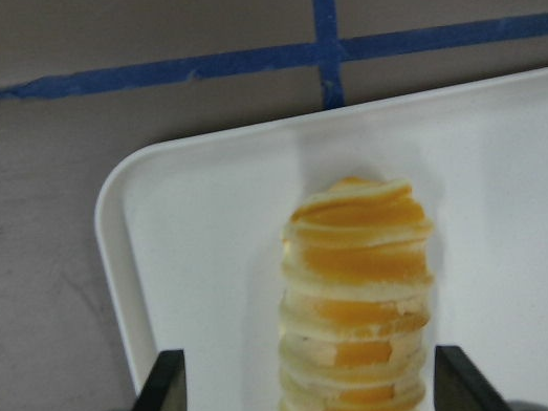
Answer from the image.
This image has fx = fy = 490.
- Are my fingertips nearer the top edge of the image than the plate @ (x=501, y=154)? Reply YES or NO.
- NO
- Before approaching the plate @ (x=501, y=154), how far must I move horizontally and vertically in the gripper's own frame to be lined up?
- right: 9.6 centimeters; up: 6.7 centimeters
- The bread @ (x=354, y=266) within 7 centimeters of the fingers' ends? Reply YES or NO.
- YES
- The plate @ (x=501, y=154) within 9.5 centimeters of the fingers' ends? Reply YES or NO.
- NO
